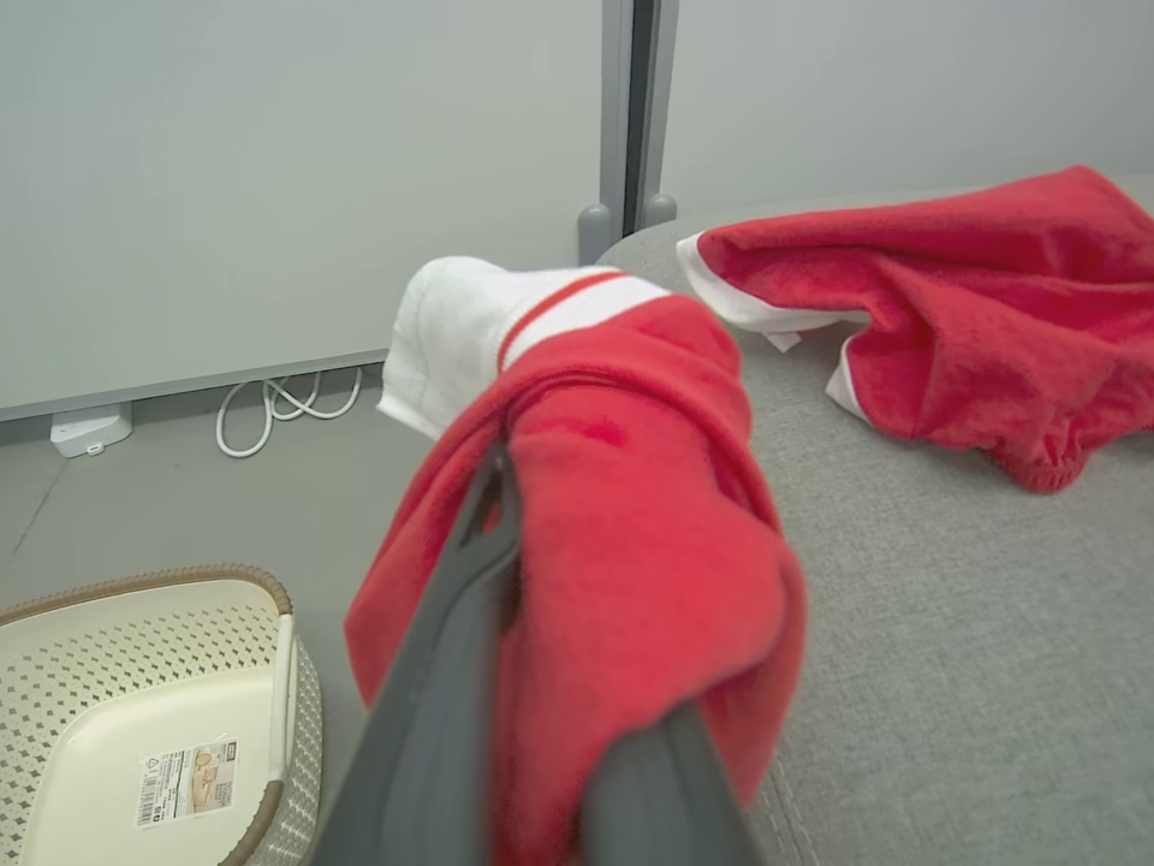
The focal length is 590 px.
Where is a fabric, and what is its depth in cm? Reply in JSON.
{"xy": [1066, 332], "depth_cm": 18.3}
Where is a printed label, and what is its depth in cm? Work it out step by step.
Position in the image: (185, 777)
Edge pixels: (139, 794), (233, 774)
Size in pixels = √((233 - 139)² + (794 - 774)²) = 96 px
Physical size ≈ 8.1 cm
Distance from the camera = focal length · physical size / size in pixels = 590 · 8.1 / 96 = 49.8 cm
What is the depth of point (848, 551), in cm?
21.2
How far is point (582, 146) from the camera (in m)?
0.621
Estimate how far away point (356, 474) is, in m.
0.724
